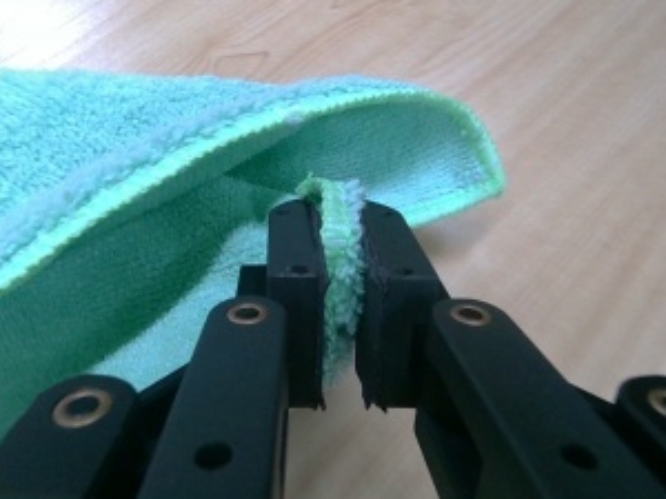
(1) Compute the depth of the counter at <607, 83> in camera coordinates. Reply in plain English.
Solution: The range from the camera to the counter at <607, 83> is 7.7 inches.
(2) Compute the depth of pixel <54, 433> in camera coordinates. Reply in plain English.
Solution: The range from the camera to pixel <54, 433> is 2.1 inches.
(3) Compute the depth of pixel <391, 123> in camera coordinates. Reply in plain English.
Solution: The range from the camera to pixel <391, 123> is 5.2 inches.
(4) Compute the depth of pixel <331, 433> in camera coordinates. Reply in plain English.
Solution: The range from the camera to pixel <331, 433> is 5.3 inches.
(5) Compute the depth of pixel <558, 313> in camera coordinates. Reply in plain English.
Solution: The range from the camera to pixel <558, 313> is 6.1 inches.
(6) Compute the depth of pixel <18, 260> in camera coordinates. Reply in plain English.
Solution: The range from the camera to pixel <18, 260> is 3.4 inches.
